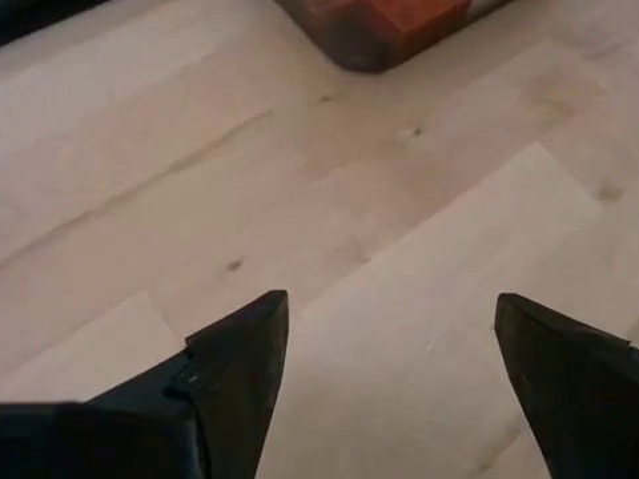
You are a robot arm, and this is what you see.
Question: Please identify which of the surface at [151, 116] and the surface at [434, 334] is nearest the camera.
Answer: The surface at [434, 334]

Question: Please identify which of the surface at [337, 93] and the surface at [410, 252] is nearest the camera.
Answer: The surface at [410, 252]

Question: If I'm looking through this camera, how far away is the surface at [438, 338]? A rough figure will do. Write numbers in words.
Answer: Eighteen centimetres

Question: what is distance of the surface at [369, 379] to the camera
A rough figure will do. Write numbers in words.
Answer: Eighteen centimetres

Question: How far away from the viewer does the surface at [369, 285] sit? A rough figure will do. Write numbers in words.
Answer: Nineteen centimetres

